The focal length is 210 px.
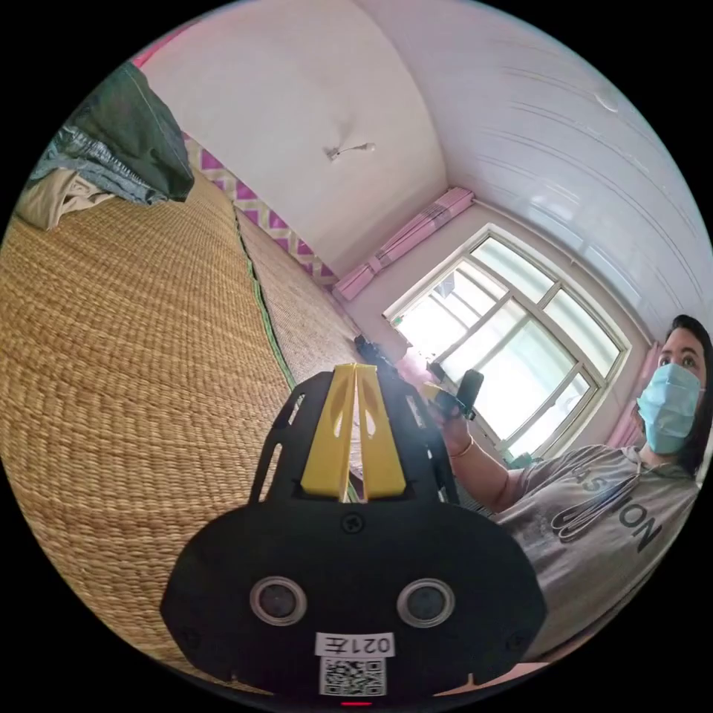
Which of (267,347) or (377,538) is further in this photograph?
(267,347)

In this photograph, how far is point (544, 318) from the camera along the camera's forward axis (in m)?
2.33

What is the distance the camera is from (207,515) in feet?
0.50

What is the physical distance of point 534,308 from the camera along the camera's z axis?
244.9 cm

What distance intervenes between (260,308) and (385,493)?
2.525 ft

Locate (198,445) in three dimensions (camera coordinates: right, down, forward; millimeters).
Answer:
(-205, 104, 208)

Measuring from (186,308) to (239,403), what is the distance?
0.25m

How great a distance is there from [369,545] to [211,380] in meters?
0.37

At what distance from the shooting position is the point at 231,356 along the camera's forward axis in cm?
39.8

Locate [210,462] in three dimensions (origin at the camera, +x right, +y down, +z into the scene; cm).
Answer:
(-18.7, 12.4, 20.6)

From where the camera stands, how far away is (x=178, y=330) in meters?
0.30

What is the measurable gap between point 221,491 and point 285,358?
0.48m

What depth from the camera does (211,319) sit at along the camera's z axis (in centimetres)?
41.1

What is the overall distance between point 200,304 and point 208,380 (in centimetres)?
23.3

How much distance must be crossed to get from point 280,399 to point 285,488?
1.385 ft

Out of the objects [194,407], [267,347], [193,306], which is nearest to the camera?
[194,407]

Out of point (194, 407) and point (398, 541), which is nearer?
point (398, 541)

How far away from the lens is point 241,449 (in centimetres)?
26.5

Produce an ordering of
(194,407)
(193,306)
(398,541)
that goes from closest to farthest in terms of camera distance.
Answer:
(398,541) → (194,407) → (193,306)

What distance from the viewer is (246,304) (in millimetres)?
618

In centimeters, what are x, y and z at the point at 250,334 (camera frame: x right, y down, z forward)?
(-30.4, -8.2, 53.8)

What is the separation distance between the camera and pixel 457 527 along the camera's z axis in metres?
0.04

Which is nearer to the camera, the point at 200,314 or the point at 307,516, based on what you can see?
the point at 307,516
